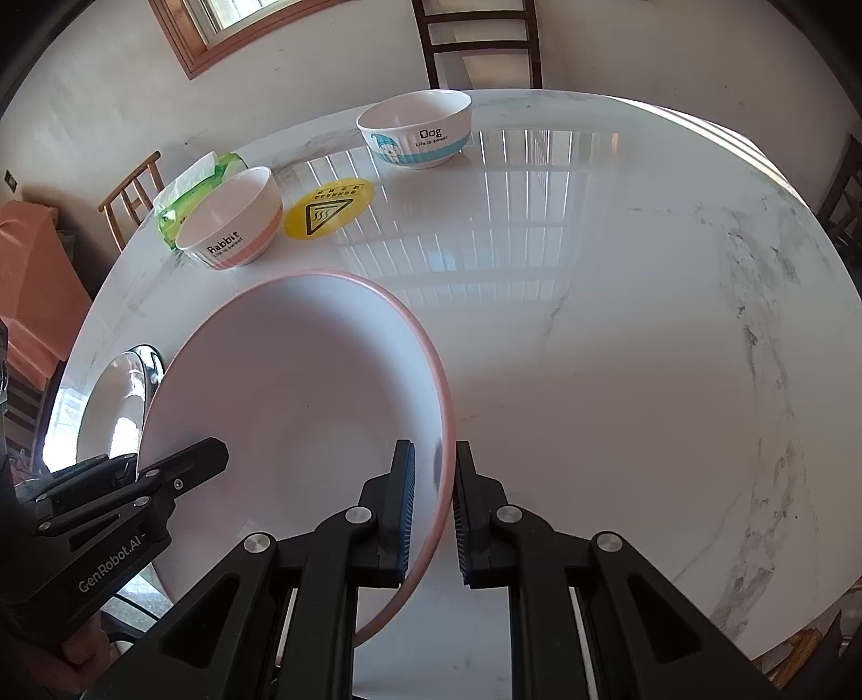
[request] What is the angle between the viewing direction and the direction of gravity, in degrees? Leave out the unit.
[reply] 31
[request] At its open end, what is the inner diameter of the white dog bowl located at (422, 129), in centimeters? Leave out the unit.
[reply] 10.9
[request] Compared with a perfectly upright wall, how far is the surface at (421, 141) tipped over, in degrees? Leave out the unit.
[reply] 8
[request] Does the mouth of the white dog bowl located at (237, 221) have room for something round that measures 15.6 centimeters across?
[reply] No
